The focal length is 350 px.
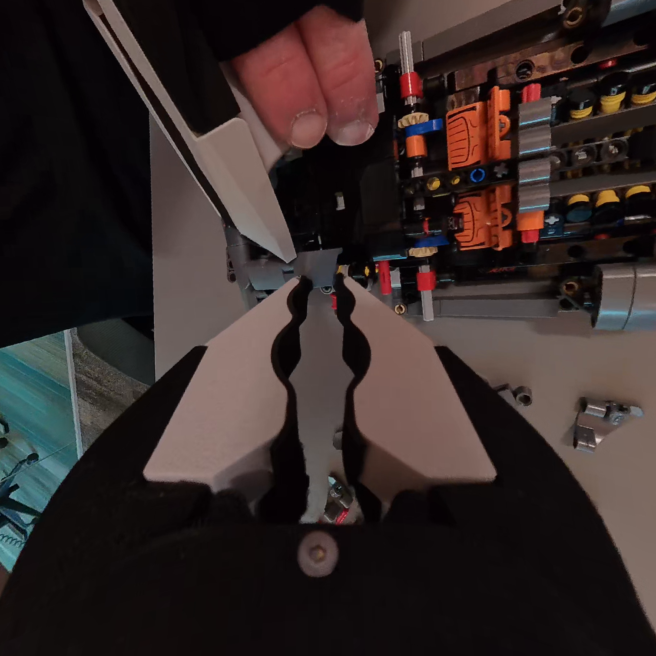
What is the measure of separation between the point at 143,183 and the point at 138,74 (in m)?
0.181

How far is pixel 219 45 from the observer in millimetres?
85

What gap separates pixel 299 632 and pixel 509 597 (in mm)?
27

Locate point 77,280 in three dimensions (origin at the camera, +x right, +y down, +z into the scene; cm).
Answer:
(-20.0, -4.0, 27.4)

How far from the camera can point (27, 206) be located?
22.5 cm

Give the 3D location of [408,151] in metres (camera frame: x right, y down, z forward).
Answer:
(0.032, -0.073, 0.139)

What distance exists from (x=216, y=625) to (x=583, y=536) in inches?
2.19

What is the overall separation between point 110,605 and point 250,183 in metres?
0.105

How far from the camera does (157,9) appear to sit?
7.0cm

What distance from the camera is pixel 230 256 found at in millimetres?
178

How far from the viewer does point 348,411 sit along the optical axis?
77mm

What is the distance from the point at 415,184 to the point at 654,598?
0.233 meters

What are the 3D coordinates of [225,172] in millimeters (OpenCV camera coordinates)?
(-32, -49, 105)

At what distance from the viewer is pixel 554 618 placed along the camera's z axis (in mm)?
46

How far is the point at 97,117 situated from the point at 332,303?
0.694 feet

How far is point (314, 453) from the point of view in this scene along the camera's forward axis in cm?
25.3

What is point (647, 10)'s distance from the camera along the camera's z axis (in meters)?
0.098

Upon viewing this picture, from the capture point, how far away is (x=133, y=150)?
0.257 m
